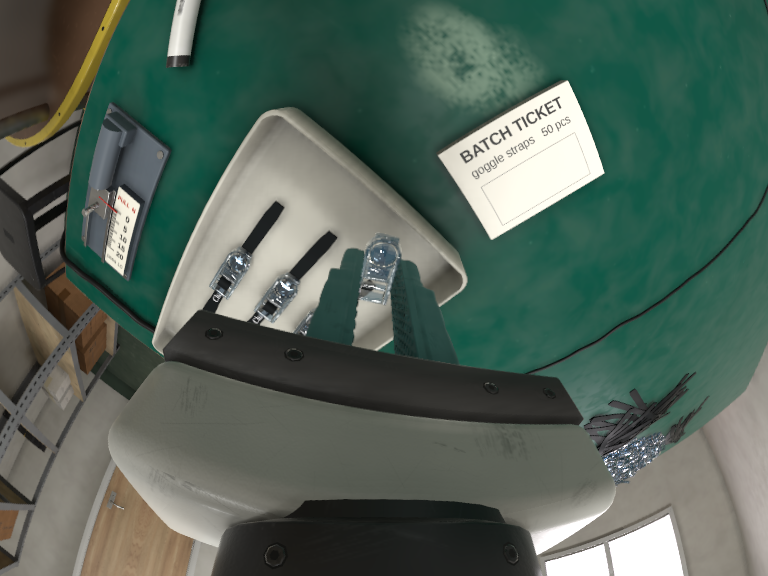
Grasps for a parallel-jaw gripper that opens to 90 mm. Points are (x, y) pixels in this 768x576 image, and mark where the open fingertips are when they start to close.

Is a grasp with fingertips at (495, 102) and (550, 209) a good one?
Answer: Yes

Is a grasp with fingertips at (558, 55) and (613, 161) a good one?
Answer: No

